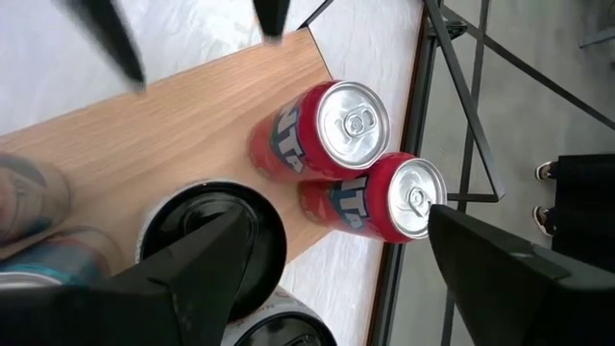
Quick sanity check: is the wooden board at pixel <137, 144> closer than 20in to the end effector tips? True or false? true
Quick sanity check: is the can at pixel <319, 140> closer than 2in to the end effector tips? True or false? false
